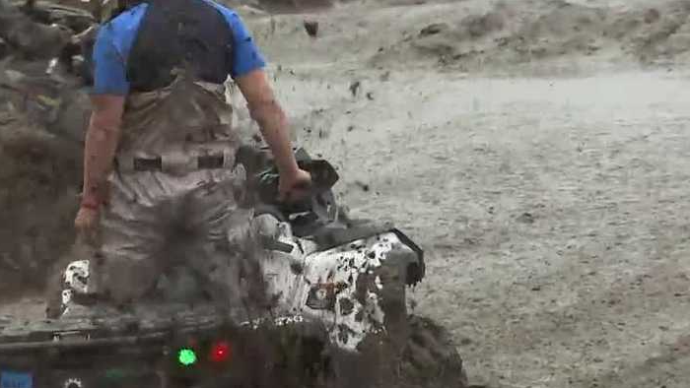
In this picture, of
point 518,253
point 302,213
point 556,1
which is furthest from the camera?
point 556,1

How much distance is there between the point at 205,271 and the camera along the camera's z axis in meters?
8.59

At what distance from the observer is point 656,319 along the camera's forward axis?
1008 cm

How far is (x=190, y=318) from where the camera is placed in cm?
790

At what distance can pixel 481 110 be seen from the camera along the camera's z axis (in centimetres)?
1515

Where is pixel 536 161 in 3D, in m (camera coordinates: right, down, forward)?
(0.75, -0.13, 13.04)

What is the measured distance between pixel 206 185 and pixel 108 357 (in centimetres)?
89

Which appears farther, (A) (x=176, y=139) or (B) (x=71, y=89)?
(B) (x=71, y=89)

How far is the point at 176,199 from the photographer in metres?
8.46

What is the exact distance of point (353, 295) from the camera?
8.71m

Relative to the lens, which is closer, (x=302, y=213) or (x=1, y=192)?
(x=302, y=213)

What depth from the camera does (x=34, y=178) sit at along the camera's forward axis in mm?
13097

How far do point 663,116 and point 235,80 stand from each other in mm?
4885

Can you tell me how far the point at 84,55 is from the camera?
486 inches

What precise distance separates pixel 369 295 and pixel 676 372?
1056mm

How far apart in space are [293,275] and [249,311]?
48 cm

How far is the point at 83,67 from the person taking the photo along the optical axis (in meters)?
12.7

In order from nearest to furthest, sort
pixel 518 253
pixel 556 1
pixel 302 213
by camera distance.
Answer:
pixel 302 213 → pixel 518 253 → pixel 556 1

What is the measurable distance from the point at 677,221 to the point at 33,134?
10.0 ft

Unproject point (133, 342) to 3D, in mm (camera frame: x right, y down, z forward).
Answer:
(-489, 343, 7709)

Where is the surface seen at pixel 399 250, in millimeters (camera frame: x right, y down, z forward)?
(148, 154, 9040)

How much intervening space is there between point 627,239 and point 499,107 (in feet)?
13.0

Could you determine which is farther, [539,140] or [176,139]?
[539,140]
